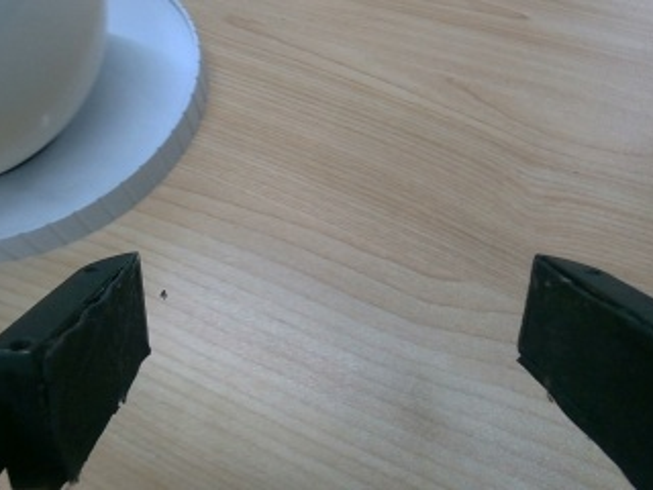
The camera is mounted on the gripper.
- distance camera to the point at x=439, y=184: 183 millimeters
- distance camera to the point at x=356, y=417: 143 millimeters
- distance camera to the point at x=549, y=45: 221 millimeters
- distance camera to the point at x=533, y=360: 93 millimeters
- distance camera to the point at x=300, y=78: 207 millimeters
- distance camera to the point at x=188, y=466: 134 millimeters
